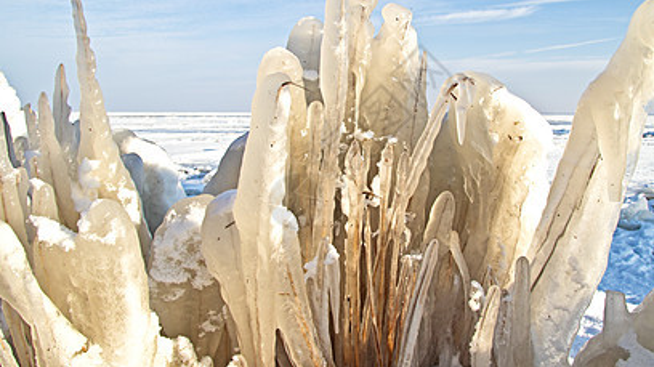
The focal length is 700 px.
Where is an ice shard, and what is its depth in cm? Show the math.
Position in the image: (101, 145)
Endpoints: (72, 0), (146, 257)
Apparent span = √((146 - 72)² + (257 - 0)²) = 267 px
Physical span ≈ 38.0 cm
Distance = focal length × physical span / apparent span = 700 × 38.0 / 267 = 99.6 cm
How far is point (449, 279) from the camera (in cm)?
108.3
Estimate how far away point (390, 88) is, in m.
1.157
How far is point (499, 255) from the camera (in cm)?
107.5
